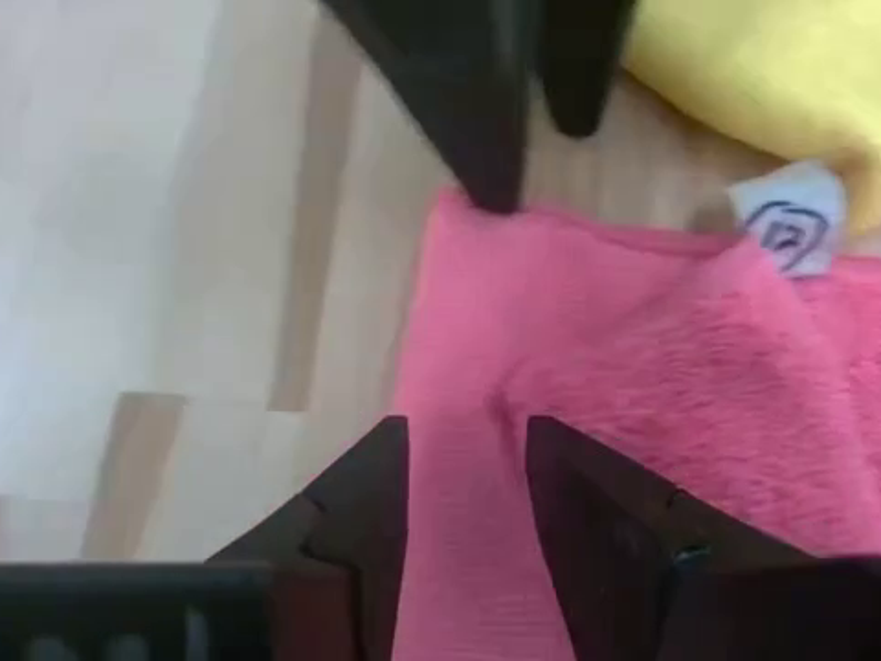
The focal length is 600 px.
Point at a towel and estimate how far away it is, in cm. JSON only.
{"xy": [795, 392], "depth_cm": 12.1}
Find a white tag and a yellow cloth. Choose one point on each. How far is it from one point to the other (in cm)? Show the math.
White tag: at (790, 202), depth: about 12.8 cm
Yellow cloth: at (847, 83), depth: about 13.3 cm
Difference across the image: about 3.2 cm
Depth difference = 13.3 - 12.8 = 0.5 cm
Distance = sqrt(difference across the image^2 + depth difference^2) = sqrt(3.2^2 + 0.5^2) = 3.2 cm
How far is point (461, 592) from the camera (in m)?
0.12
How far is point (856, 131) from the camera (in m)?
0.13
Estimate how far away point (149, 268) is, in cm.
14.7
